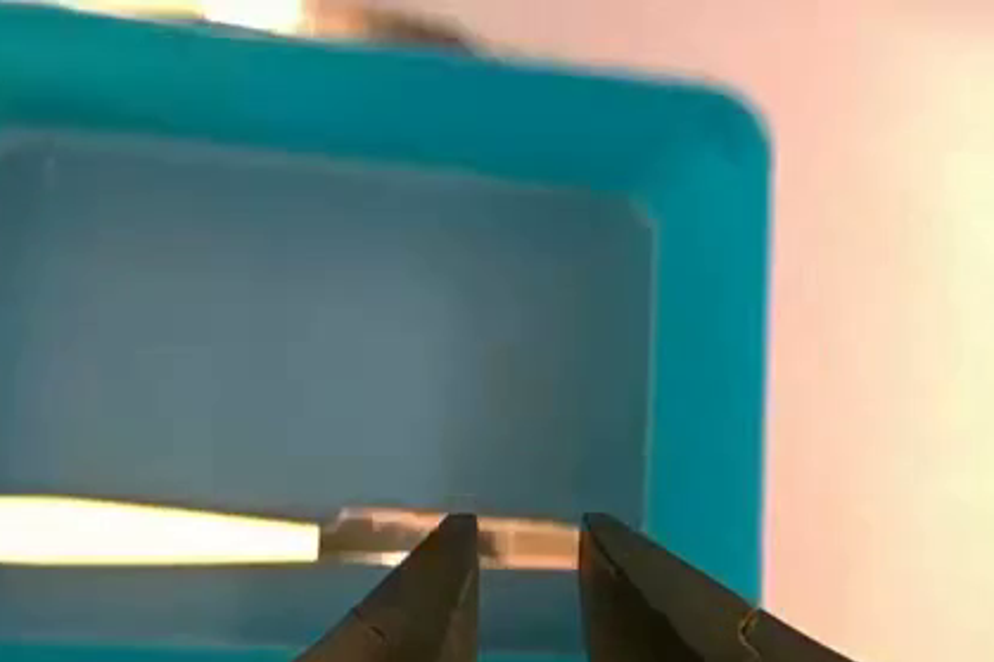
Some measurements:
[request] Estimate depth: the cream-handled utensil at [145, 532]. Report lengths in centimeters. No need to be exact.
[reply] ~25 centimeters.
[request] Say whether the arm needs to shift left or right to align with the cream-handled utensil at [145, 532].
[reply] Left.
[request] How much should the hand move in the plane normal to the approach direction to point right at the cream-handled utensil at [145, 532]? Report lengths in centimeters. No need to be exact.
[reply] Left: 12 centimeters, then down: 7 centimeters.
